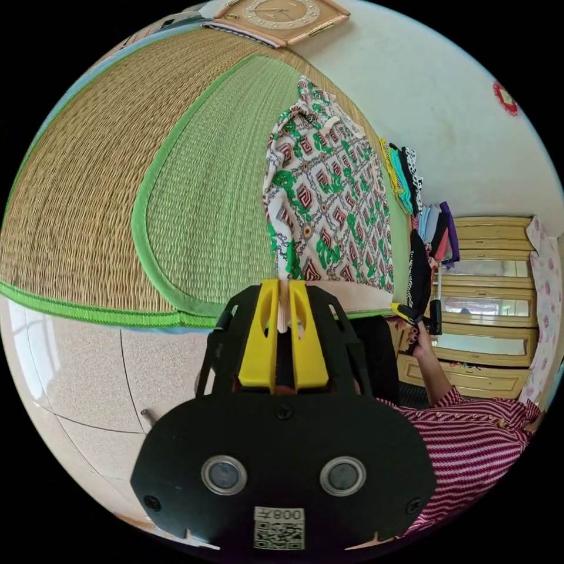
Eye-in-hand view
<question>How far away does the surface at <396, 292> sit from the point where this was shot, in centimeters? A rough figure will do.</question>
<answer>Estimated at 67 cm.</answer>
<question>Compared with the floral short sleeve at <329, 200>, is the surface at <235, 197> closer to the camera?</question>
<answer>yep</answer>
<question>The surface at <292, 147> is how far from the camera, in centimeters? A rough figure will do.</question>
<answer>Approximately 24 cm.</answer>
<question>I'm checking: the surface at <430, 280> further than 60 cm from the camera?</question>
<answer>yep</answer>
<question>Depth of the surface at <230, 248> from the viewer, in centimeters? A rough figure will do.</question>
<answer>The surface at <230, 248> sits about 18 cm away.</answer>
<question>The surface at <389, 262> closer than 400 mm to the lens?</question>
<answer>nope</answer>
